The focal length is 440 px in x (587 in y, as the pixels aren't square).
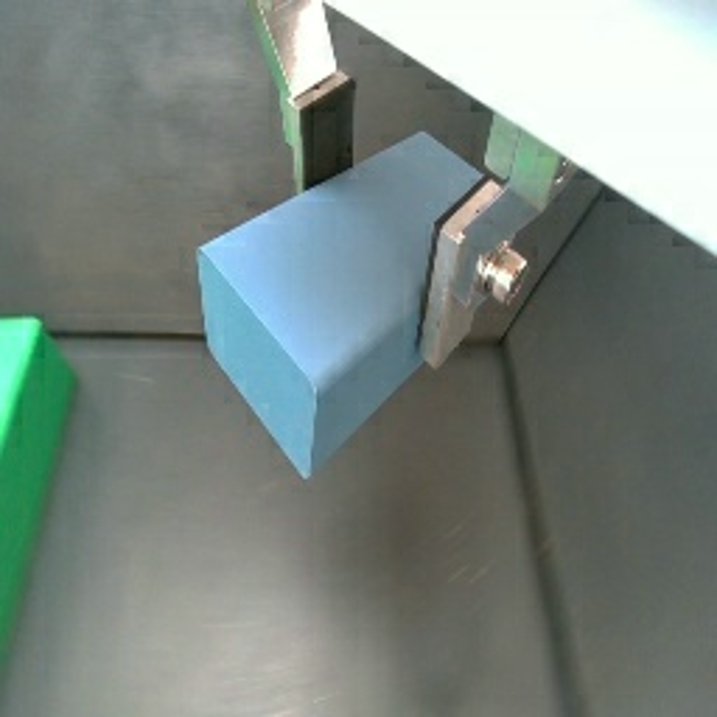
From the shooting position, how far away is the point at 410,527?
0.915ft

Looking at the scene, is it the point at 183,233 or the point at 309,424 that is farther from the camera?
the point at 183,233

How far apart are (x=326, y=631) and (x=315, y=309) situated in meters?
0.18

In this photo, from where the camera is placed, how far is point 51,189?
0.32m

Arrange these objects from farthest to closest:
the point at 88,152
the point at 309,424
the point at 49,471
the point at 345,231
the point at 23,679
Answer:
the point at 88,152
the point at 49,471
the point at 23,679
the point at 345,231
the point at 309,424

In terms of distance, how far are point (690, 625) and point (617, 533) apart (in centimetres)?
4.3

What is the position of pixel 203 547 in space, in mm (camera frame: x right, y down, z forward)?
(-91, 87, 271)

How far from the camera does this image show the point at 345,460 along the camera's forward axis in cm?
29.9

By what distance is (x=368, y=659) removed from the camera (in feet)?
0.80

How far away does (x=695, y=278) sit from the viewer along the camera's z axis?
25.3 centimetres

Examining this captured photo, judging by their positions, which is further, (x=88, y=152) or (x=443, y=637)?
(x=88, y=152)

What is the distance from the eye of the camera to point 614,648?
225 mm

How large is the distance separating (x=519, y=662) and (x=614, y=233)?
218 mm

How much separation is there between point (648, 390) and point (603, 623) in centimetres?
10.2

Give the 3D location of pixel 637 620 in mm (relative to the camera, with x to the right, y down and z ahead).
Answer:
(147, 99, 222)

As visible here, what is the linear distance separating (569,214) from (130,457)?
1.107 ft

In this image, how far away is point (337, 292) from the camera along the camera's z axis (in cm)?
13.2

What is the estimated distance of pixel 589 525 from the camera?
0.25 metres

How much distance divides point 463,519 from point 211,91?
0.28 meters

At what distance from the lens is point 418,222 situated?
158 millimetres

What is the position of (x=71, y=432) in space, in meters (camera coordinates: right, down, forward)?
(-0.195, 0.037, 0.305)

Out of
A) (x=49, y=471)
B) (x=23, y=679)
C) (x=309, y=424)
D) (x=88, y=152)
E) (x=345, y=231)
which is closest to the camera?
(x=309, y=424)

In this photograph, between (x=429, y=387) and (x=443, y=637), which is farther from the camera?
(x=429, y=387)
